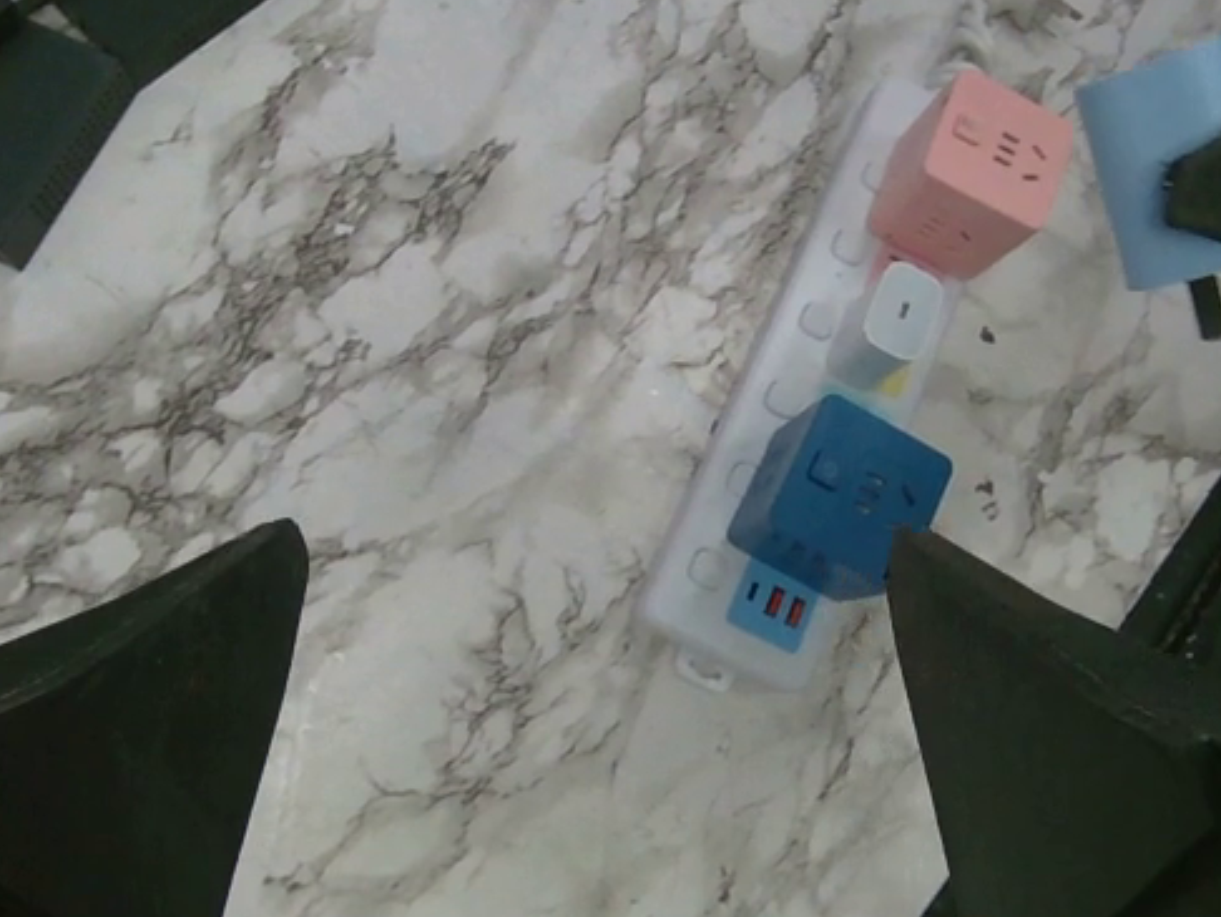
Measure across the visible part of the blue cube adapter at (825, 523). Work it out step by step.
True span ≈ 7.7 cm
Opposite edges: (794, 580), (884, 420)
Span in pixels = sqrt((884 - 794)^2 + (580 - 420)^2) = 184 px
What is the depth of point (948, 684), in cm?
12.2
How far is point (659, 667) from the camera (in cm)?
43.3
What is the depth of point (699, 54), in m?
0.511
